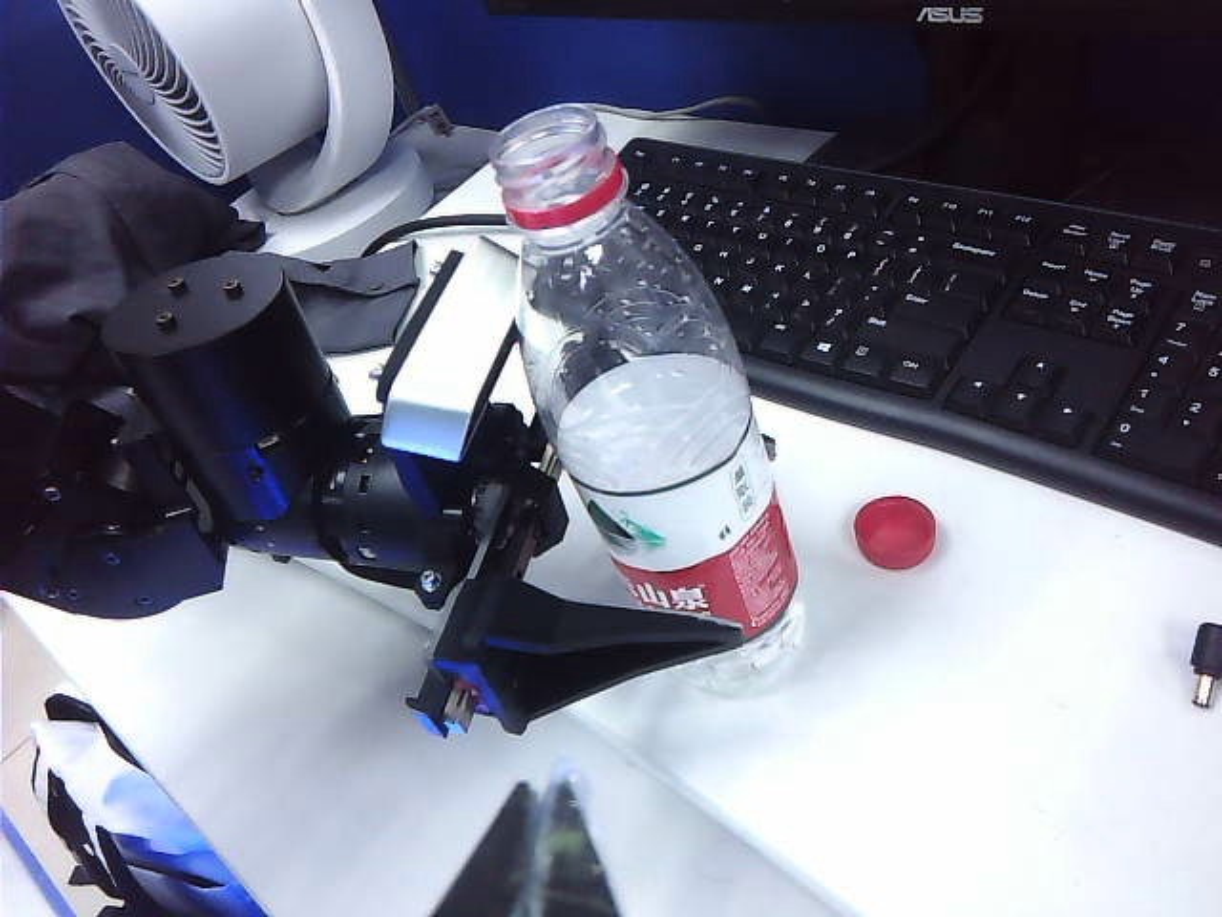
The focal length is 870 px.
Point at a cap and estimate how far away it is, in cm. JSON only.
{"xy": [896, 533], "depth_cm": 36.4}
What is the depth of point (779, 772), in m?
0.321
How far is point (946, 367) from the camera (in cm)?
40.2
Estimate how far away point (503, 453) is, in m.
0.304
